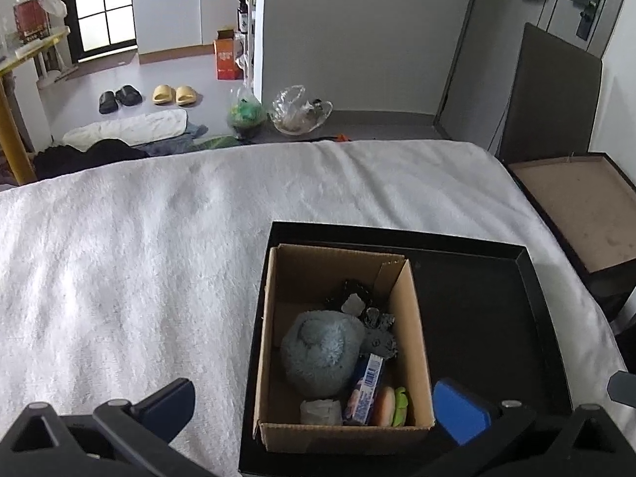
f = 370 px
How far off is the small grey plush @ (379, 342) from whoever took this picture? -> 40.0 cm.
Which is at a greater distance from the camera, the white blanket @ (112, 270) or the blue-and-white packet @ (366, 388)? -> The white blanket.
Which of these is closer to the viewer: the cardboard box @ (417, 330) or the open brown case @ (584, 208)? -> The cardboard box.
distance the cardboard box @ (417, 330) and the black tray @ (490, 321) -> 19.0 cm.
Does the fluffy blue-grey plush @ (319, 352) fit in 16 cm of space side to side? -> Yep.
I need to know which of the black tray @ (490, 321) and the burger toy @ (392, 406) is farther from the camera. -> The black tray.
